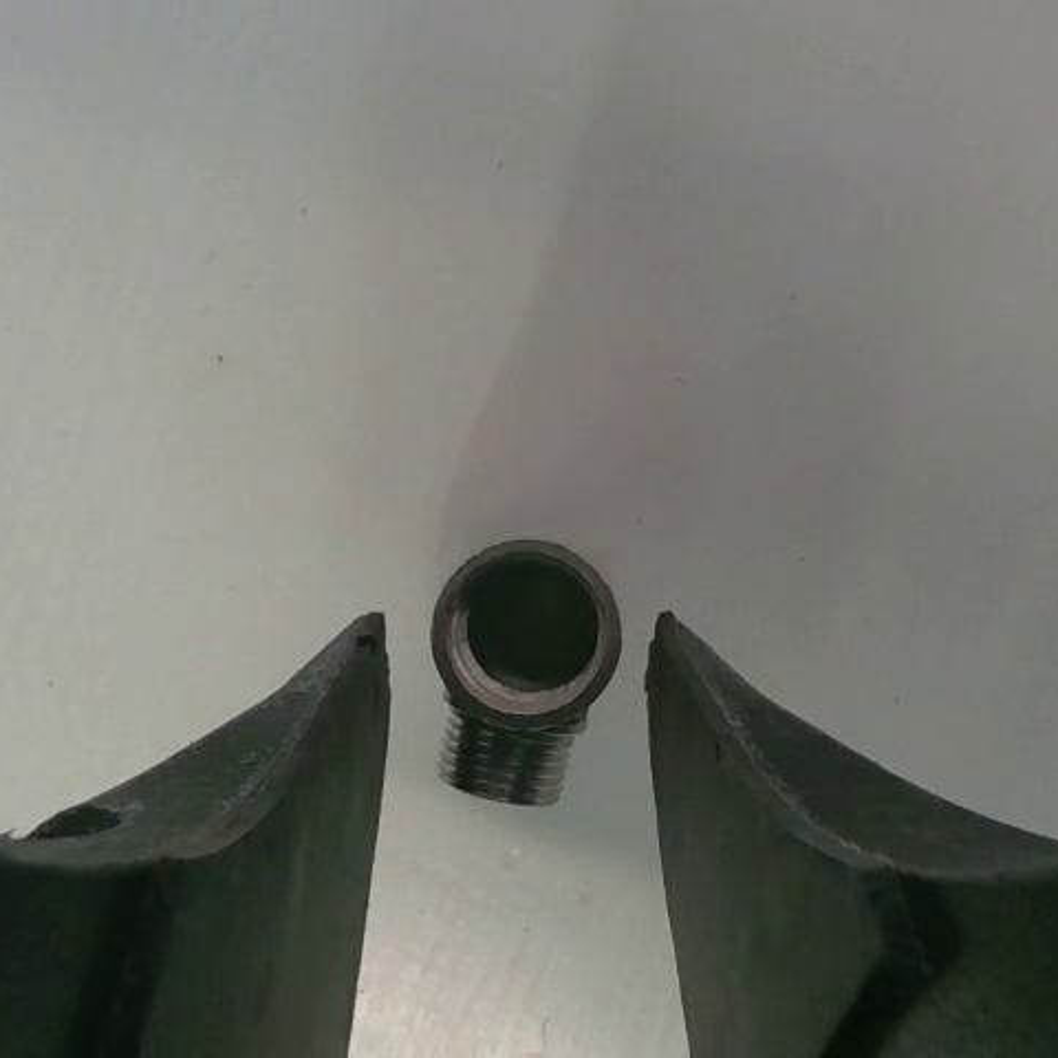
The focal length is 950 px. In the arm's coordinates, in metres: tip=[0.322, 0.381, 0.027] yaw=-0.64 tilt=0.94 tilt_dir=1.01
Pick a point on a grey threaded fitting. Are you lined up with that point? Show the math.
Grey threaded fitting: at (527, 662)
Where the gripper would land, going straight down: (520, 637)
Offset right in the picture ≈ 0.002 m
Offset up in the picture ≈ -0.002 m
Picture right, in the arm's axes = (cos(yaw), sin(yaw)) = (cos(-0.64), sin(-0.64)) = (0.802, -0.597)
Picture up, in the arm's axes = (-sin(yaw), cos(yaw)) = (0.597, 0.802)
Move = offset right · picture right + offset up · picture up = 0.002 · (0.802, -0.597) + (-0.002) · (0.597, 0.802) = (0.000, -0.003) m
New position = tip + move = (0.322, 0.381) + (0.000, -0.003) = (0.322, 0.378) m
Length of the move = √(0.000² + (-0.003)²) = 0.003 m
Lined up (within 0.02 m)? 0.003 < 0.02, so yes
